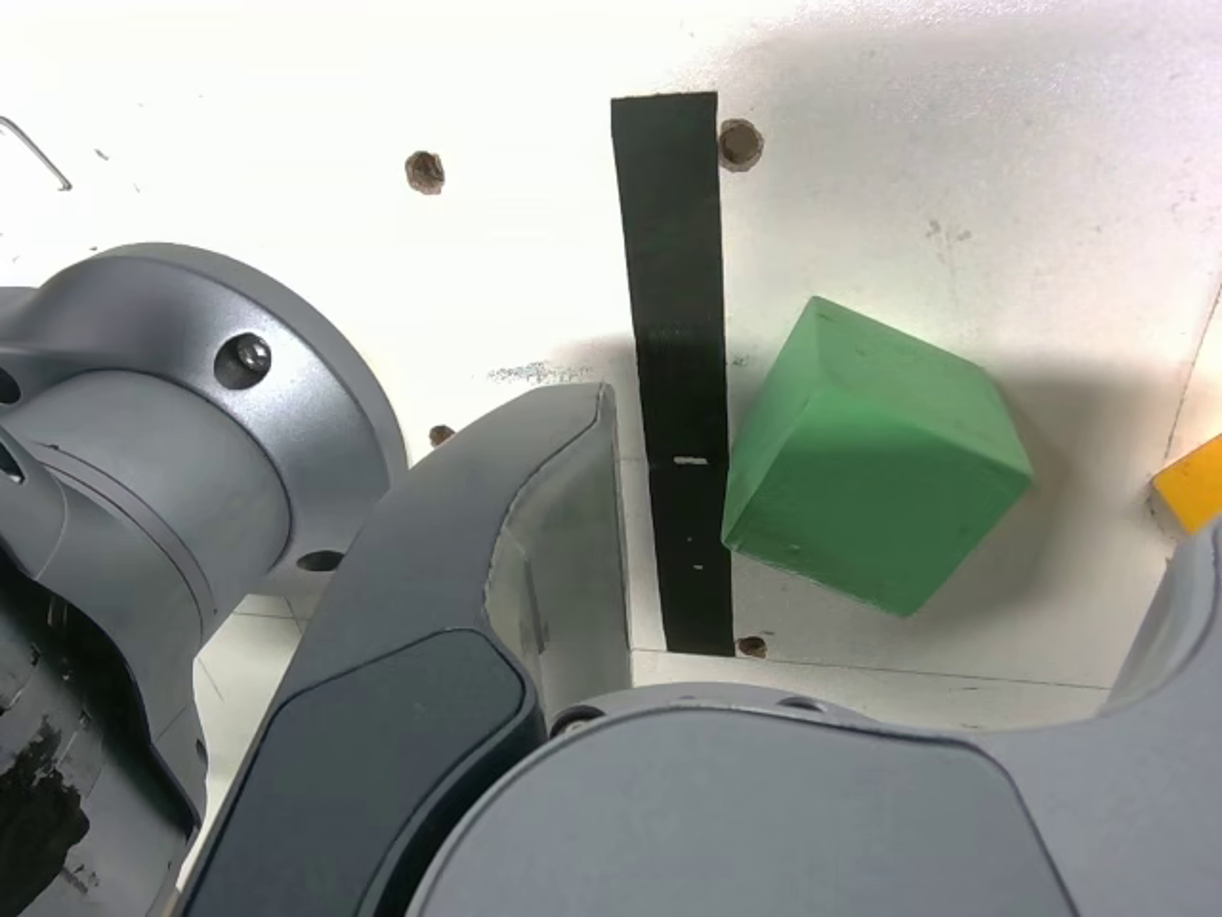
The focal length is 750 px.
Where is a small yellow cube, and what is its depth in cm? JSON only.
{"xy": [1190, 486], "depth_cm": 15.3}
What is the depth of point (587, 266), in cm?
15.8
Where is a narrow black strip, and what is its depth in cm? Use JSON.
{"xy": [663, 134], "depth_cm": 14.1}
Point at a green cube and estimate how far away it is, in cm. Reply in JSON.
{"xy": [881, 459], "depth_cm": 12.4}
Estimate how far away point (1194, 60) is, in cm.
11.9
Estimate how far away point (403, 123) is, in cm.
14.9
